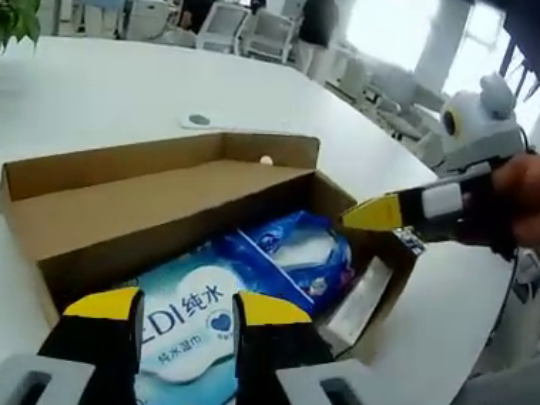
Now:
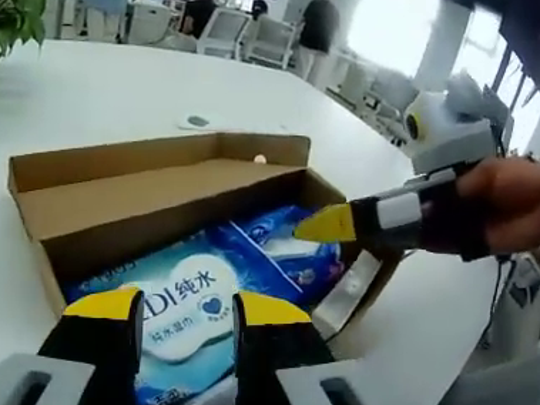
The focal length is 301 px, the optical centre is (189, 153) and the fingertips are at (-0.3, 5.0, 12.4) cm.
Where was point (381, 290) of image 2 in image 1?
[395, 299]
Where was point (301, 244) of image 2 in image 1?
[312, 251]
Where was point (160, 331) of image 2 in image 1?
[167, 351]
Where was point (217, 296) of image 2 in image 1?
[225, 312]
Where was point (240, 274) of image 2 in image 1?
[248, 286]
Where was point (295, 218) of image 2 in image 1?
[306, 224]
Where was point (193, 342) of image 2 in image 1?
[201, 362]
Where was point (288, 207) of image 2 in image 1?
[298, 213]
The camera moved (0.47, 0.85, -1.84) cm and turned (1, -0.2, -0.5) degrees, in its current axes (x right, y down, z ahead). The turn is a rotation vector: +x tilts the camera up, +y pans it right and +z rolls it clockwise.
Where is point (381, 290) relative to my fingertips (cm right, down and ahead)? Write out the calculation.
Match in image 1: (395, 299)
Lens distortion: too large to triangulate
Estimated depth ~ 19.5 cm
Right of the camera ~ 16.1 cm
Down from the camera ~ 11.4 cm
From the fingertips = (right, down, depth) - fingertips = (16.1, 11.4, 19.5) - (-0.3, 5.0, 12.4) = (16.4, 6.4, 7.1) cm
Between the fingers? no
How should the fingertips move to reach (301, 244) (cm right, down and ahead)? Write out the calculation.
Match in image 1: (312, 251)
Lens distortion: too large to triangulate
Estimated depth ~ 26.5 cm
Right of the camera ~ 10.8 cm
Down from the camera ~ 8.7 cm
From the fingertips = (right, down, depth) - fingertips = (10.8, 8.7, 26.5) - (-0.3, 5.0, 12.4) = (11.1, 3.7, 14.1) cm
Between the fingers? no
